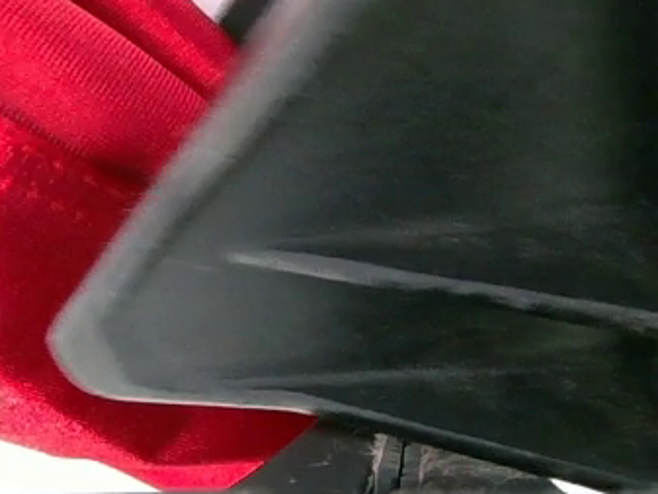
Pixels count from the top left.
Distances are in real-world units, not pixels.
Q1. Kindly provide the distance between the point at <88, 40> and the point at <596, 219>.
A1. 9.5 centimetres

Q2. Distance between the point at <487, 125> and the point at <217, 350> please
A2. 4.4 centimetres

Q3. please estimate depth for the point at <596, 219>
A3. 6.8 centimetres

Q4. Give me the depth of the point at <127, 153>.
A4. 14.1 centimetres

Q5. How far off is the point at <127, 153> from the point at <184, 432>?
A5. 5.3 centimetres

Q6. If I'm looking through this camera, how far away is the point at <217, 350>?
A6. 9.2 centimetres

